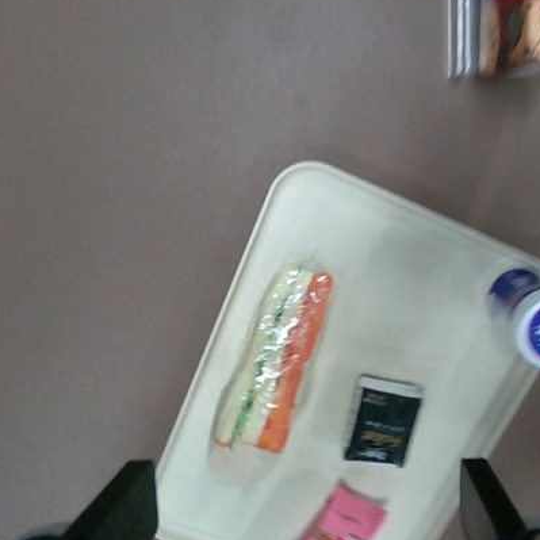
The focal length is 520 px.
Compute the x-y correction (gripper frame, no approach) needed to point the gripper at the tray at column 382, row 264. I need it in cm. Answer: right: 3.8 cm and up: 3.5 cm
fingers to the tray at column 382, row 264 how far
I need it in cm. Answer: 27.9 cm
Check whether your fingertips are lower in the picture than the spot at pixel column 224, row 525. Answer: no
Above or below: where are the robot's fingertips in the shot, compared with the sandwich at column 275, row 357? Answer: below
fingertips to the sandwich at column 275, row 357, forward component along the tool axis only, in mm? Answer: 216 mm
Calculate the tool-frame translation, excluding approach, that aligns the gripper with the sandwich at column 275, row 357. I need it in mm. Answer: left: 42 mm and down: 27 mm
